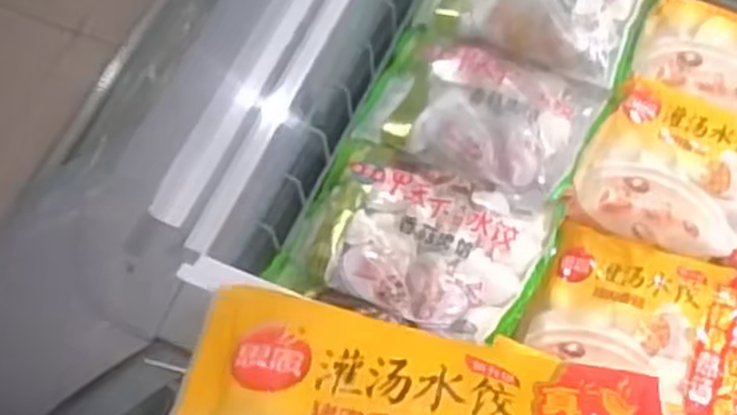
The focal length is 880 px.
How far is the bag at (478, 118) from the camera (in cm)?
87.9
